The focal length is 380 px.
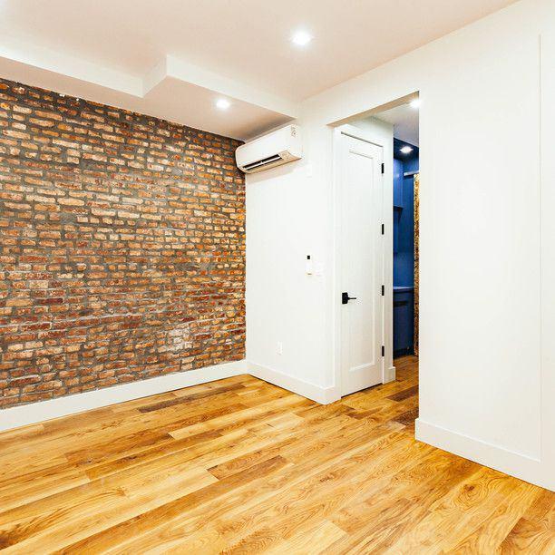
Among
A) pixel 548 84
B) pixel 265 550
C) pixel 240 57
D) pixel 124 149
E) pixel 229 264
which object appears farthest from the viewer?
pixel 229 264

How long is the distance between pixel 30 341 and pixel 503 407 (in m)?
3.45

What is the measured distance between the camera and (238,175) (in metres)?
4.32

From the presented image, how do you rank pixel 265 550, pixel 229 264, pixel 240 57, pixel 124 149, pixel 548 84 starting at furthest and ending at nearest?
pixel 229 264 > pixel 124 149 > pixel 240 57 > pixel 548 84 > pixel 265 550

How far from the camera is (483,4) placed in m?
2.25

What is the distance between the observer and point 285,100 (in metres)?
3.60

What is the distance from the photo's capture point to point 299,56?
9.33 ft

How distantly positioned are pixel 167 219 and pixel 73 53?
1.51 metres

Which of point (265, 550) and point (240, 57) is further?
point (240, 57)

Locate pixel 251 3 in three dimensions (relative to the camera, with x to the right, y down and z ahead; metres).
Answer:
(-0.15, -1.63, 2.25)

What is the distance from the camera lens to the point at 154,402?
3529 millimetres

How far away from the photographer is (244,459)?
2.50m

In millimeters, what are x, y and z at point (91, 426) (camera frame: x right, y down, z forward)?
(-1476, 1181, 3000)

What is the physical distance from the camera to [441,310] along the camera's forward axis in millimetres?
2611

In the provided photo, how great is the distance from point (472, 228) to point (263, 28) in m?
1.90

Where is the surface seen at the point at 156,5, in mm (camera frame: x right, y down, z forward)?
(-728, -1633, 2277)

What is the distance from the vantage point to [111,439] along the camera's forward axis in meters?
2.79

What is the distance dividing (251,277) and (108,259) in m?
1.55

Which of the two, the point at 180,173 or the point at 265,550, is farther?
the point at 180,173

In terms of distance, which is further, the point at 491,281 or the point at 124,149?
the point at 124,149

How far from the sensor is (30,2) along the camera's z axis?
2.25m

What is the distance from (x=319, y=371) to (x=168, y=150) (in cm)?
262

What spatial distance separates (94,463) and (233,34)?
2.99m
